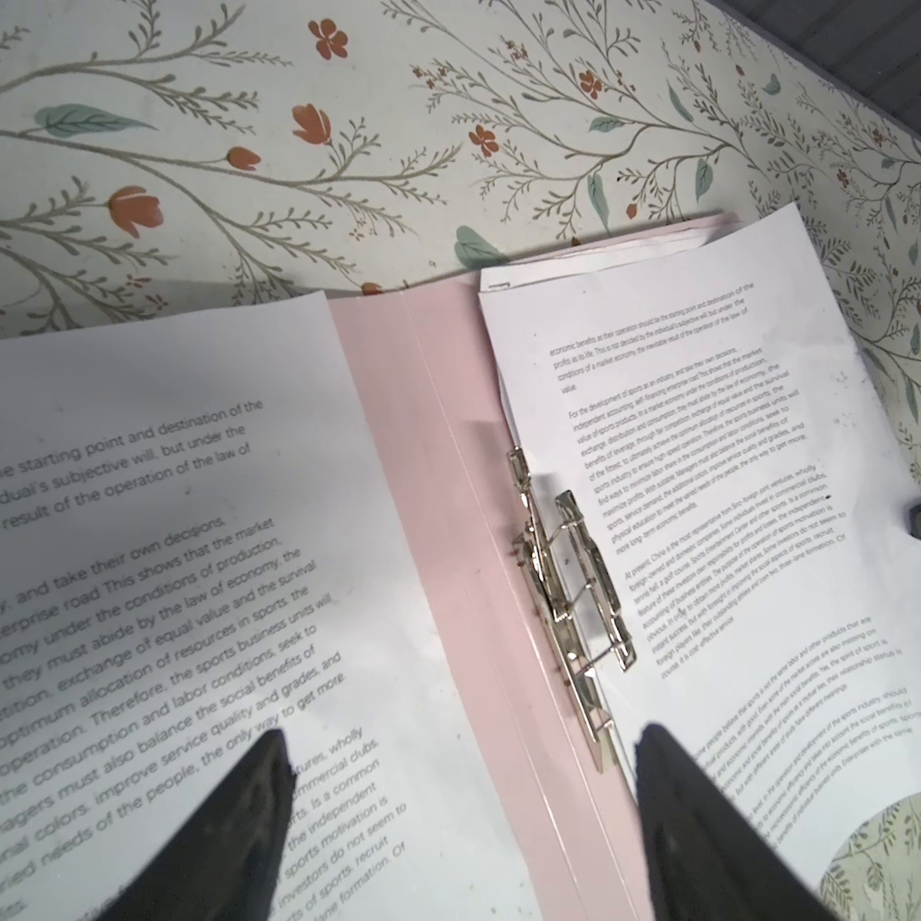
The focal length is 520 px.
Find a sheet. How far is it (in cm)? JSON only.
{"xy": [694, 397], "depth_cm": 26.3}
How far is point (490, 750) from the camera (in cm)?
18.8
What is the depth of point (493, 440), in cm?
21.3
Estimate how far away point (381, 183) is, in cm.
21.1
